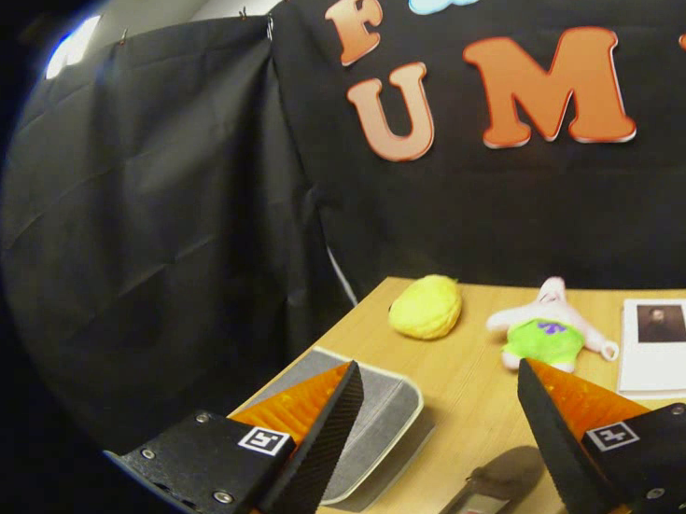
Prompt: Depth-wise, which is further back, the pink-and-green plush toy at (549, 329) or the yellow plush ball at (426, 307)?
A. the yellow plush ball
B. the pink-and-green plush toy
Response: A. the yellow plush ball

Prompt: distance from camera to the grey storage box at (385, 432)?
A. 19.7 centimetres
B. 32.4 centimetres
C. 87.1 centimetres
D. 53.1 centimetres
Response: B. 32.4 centimetres

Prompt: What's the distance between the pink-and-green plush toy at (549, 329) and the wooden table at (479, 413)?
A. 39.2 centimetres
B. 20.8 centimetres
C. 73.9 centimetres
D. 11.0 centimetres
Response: B. 20.8 centimetres

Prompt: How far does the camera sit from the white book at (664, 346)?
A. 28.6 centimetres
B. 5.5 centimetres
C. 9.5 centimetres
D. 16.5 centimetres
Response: A. 28.6 centimetres

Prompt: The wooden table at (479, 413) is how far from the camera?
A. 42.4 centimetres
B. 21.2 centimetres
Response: A. 42.4 centimetres

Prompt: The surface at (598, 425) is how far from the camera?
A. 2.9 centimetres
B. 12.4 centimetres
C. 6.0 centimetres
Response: C. 6.0 centimetres

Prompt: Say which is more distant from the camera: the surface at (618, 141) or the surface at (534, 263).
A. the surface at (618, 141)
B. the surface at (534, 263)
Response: B. the surface at (534, 263)

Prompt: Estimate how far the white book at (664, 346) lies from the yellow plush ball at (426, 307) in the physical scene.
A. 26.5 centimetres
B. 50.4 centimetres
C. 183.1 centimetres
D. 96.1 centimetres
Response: B. 50.4 centimetres

